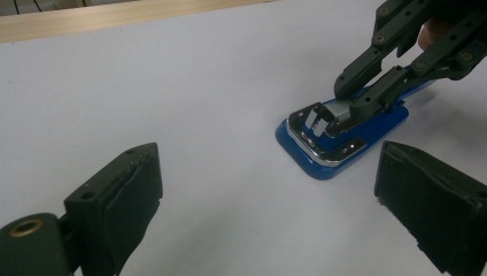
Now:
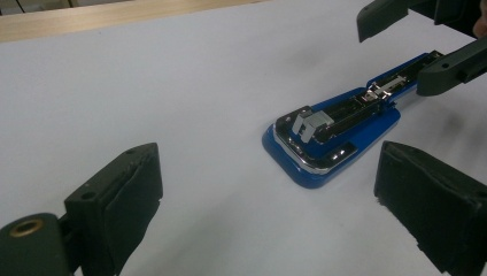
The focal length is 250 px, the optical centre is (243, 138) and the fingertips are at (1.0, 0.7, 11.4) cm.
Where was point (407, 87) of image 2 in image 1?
[415, 87]
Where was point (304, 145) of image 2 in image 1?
[317, 139]
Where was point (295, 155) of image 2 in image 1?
[308, 148]
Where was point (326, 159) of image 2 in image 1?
[337, 152]
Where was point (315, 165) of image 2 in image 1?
[326, 157]
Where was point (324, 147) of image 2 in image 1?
[335, 141]
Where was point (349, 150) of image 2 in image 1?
[359, 144]
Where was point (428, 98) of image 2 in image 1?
[437, 97]
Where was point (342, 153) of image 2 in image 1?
[352, 147]
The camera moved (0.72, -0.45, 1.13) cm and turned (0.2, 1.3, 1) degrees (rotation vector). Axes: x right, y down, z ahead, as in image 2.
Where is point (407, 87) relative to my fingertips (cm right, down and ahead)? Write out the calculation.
In image 1: (415, 87)
Lens distortion: small
Corrected for the turn = (415, 87) rotated by (-0.2, -1.3, -1) degrees = (406, 86)
Disparity in x = 406 - 407 = -1 px, too small to triangulate
Estimated depth ≈ 22.3 cm
Right of the camera = (x - centre x) * depth / focal length = (407 - 243) * 22.3 / 250 = 14.6 cm
Down from the camera = (y - centre y) * depth / focal length = (87 - 138) * 22.3 / 250 = -4.5 cm
Offset = (right, down, depth) - fingertips = (14.6, -4.5, 22.3) - (1.0, 0.7, 11.4) = (13.6, -5.2, 10.9) cm
If I closed now, would that point be between the fingertips? no
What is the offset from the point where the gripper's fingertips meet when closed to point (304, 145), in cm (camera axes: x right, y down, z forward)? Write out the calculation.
In image 1: (317, 139)
Lens distortion: small
Corrected for the turn = (317, 139) rotated by (-0.2, -1.3, -1) degrees = (311, 139)
Disparity in x = 311 - 304 = 7 px, too small to triangulate
Estimated depth ≈ 17.2 cm
Right of the camera = (x - centre x) * depth / focal length = (304 - 243) * 17.2 / 250 = 4.2 cm
Down from the camera = (y - centre y) * depth / focal length = (145 - 138) * 17.2 / 250 = 0.5 cm
Offset = (right, down, depth) - fingertips = (4.2, 0.5, 17.2) - (1.0, 0.7, 11.4) = (3.2, -0.2, 5.8) cm
If I closed now, would that point be between the fingertips? no
